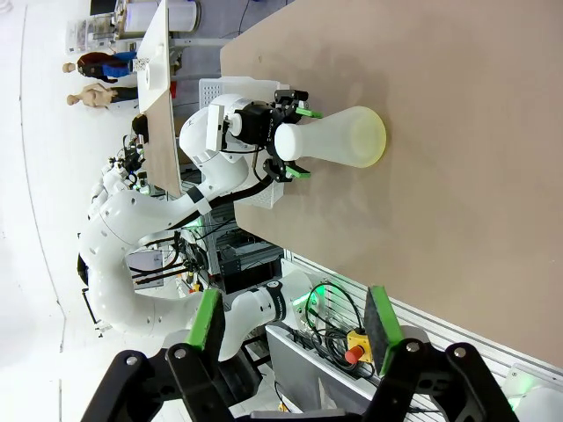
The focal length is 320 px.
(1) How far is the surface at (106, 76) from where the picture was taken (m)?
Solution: It's 3.458 m away.
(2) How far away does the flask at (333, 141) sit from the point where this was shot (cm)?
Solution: Estimated at 42.9 cm.
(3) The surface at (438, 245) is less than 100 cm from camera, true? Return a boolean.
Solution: true
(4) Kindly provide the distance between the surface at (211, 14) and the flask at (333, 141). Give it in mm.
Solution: Close to 3374 mm.
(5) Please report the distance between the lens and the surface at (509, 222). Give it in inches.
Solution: About 13.4 in from the camera.
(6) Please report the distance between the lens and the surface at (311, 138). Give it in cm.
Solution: Around 41.9 cm.
